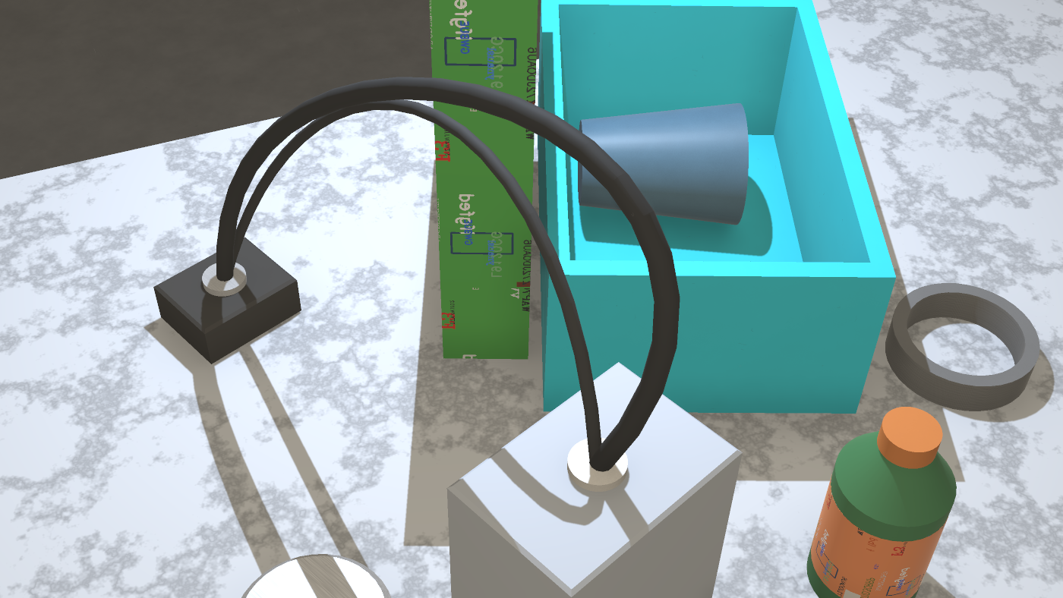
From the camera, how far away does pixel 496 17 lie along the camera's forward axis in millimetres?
683

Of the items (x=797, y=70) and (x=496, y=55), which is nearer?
(x=496, y=55)

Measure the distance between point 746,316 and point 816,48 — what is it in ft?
0.814

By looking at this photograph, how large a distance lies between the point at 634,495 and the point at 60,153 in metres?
1.688

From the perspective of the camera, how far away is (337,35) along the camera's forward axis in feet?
7.622

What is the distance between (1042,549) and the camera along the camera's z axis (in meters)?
0.767

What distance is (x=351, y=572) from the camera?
70.5 cm

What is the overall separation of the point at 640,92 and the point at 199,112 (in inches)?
51.62

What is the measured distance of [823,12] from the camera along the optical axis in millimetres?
1178

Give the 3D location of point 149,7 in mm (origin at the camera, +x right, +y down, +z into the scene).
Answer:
(-692, -527, 2374)

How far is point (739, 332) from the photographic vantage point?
786mm

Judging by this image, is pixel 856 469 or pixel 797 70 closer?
pixel 856 469

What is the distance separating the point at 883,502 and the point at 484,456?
25.1 centimetres

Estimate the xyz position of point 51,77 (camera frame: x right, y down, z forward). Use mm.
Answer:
(-811, -375, 2216)

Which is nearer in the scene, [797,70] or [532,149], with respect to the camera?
[532,149]

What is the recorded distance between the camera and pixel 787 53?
98.8 centimetres

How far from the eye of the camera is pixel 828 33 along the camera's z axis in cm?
115.4
